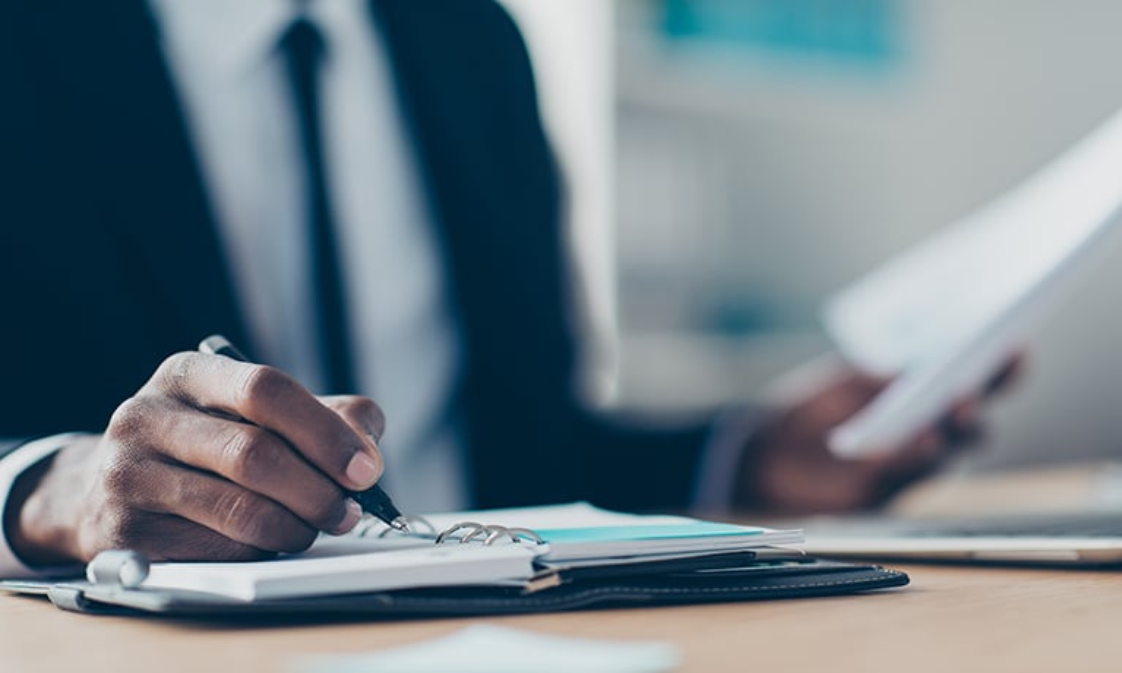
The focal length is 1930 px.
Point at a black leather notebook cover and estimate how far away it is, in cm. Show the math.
Position in the image: (499, 602)
Opposite edges: (9, 587), (901, 580)
Apparent size = sqrt((901 - 9)**2 + (587 - 580)**2) = 892 px
Physical size ~ 32.7 cm
Depth = focal length * physical size / apparent size = 1930 * 32.7 / 892 = 70.8 cm
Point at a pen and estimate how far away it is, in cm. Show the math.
Position in the image: (364, 498)
Opposite edges: (206, 337), (408, 531)
Apparent size = sqrt((408 - 206)**2 + (531 - 337)**2) = 280 px
Physical size ~ 11.0 cm
Depth = focal length * physical size / apparent size = 1930 * 11.0 / 280 = 75.8 cm
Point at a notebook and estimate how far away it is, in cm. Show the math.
Position in the image: (467, 550)
Opposite edges: (139, 585), (795, 533)
Apparent size = sqrt((795 - 139)**2 + (585 - 533)**2) = 658 px
Physical size ~ 24.5 cm
Depth = focal length * physical size / apparent size = 1930 * 24.5 / 658 = 71.9 cm
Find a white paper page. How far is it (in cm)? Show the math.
Position in the image: (350, 572)
Opposite edges: (142, 584), (543, 549)
Apparent size = sqrt((543 - 142)**2 + (584 - 549)**2) = 403 px
Physical size ~ 14.4 cm
Depth = focal length * physical size / apparent size = 1930 * 14.4 / 403 = 69.0 cm
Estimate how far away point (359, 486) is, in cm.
73.8
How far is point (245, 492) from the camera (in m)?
0.74
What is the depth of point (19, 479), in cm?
87.5
